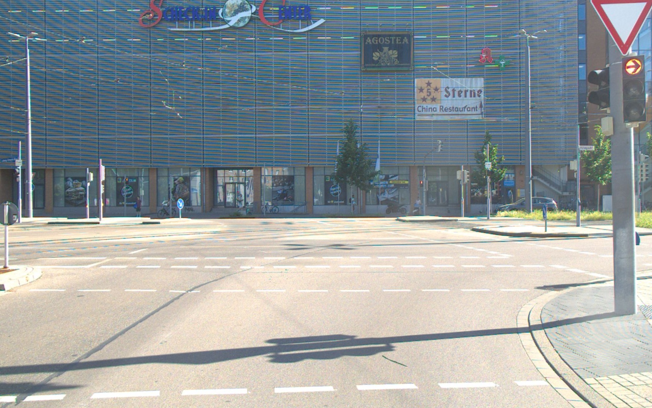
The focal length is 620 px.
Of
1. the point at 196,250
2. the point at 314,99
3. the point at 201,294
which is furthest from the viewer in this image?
the point at 314,99

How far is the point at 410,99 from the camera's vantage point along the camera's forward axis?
62083 mm

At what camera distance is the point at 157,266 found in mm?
13137

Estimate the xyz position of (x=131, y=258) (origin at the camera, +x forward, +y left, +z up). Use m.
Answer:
(14.49, 4.52, -1.20)

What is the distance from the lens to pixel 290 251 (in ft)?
53.5

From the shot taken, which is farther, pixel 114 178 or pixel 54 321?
pixel 114 178

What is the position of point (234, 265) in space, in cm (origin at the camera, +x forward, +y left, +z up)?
(1319, 195, -125)

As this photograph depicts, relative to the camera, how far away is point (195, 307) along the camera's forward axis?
27.7 feet

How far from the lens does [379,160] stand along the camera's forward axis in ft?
198

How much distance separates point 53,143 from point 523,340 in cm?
6479

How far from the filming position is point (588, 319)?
302 inches

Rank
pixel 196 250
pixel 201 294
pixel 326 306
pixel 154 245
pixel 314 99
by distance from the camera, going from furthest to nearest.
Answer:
pixel 314 99
pixel 154 245
pixel 196 250
pixel 201 294
pixel 326 306

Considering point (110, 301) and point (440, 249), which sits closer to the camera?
point (110, 301)

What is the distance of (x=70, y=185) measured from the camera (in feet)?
211

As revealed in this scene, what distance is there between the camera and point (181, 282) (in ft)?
35.4

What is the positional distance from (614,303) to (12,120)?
67.4 meters

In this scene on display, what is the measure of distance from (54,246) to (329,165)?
149ft

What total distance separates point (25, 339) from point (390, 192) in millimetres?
57304

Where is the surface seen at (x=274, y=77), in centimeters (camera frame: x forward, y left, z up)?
(6272, 522, 1227)

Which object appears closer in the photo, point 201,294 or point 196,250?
point 201,294

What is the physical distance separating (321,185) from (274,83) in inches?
433

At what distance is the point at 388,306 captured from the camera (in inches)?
350

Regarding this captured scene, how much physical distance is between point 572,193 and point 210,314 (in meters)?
60.8
